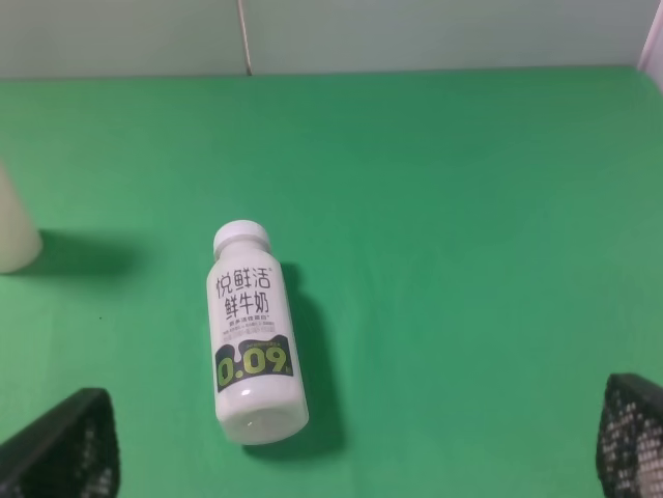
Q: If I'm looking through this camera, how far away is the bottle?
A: 371 mm
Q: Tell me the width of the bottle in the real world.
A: 50 mm
